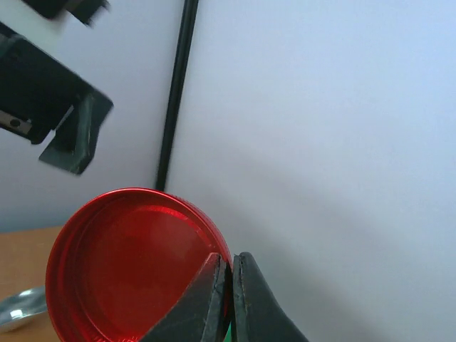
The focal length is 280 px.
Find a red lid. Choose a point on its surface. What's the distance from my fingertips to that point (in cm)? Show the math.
Where the fingertips would meet: at (231, 269), depth: about 9.5 cm
Red lid: at (127, 254), depth: about 9.8 cm
Forward = object depth - fingertip depth = 9.8 - 9.5 = 0.3 cm
Right of the fingertips: about -3.7 cm
Down from the fingertips: about -0.4 cm
Total distance = sqrt(forward^2 + right^2 + down^2) = sqrt(0.3^2 + (-3.7)^2 + (-0.4)^2) = 3.7 cm
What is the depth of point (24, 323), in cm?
47.0
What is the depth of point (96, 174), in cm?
80.7
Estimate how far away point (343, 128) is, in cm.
44.1
